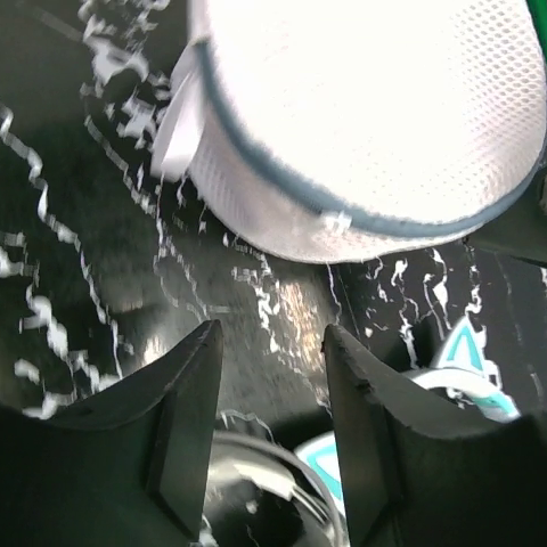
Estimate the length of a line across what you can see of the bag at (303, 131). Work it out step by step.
Physical size ≈ 15.2 cm
Edge pixels: (158, 131), (546, 131)
Size in the image = 546 − 158 = 388 px
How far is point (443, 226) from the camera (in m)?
0.16
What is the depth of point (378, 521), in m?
0.08
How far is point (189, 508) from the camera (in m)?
0.10
